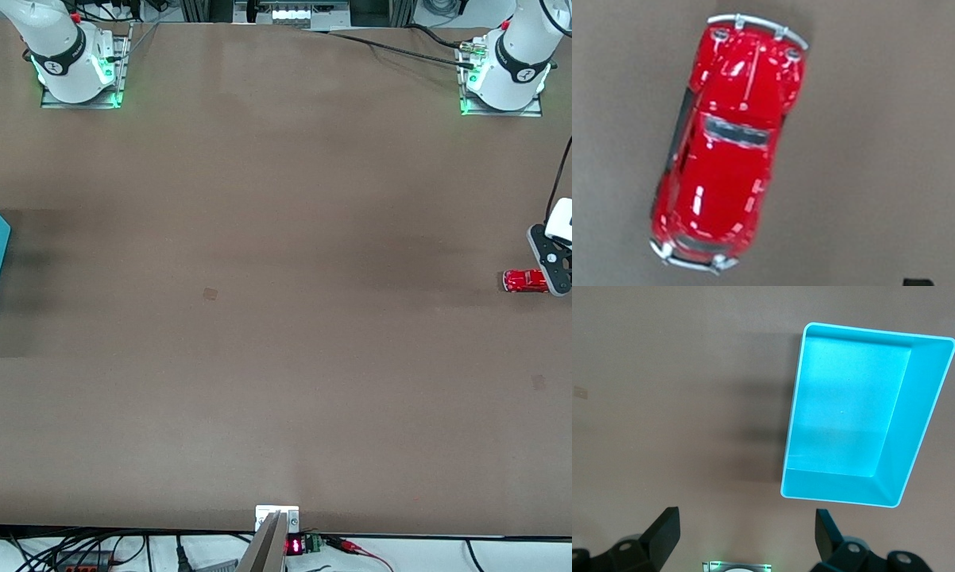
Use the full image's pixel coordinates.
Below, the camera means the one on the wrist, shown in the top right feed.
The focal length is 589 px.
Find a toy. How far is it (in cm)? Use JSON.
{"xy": [728, 144], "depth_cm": 23.6}
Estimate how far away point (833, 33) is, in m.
0.260
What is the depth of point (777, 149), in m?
0.270
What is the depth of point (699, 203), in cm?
23.9
